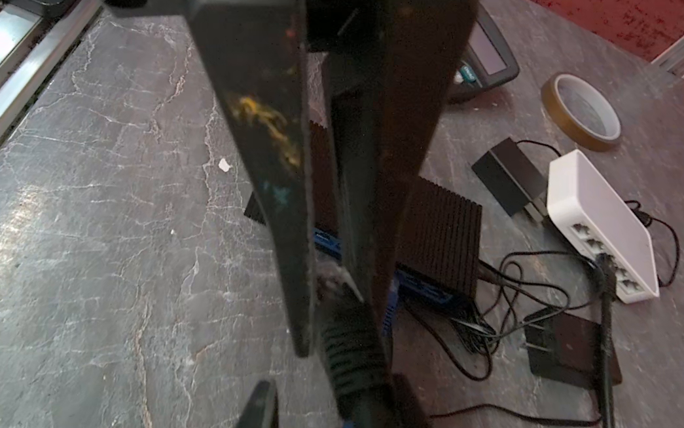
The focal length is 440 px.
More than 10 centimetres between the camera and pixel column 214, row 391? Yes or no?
Yes.
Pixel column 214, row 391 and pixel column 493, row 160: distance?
A string stretched from pixel column 214, row 391 to pixel column 493, row 160 would measure 25.4 centimetres.
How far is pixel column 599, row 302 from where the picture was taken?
From where the picture was taken, pixel column 599, row 302 is about 36.3 centimetres away.
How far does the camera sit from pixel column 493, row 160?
Pixel column 493, row 160 sits 35.4 centimetres from the camera.
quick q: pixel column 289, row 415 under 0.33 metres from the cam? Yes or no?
Yes.
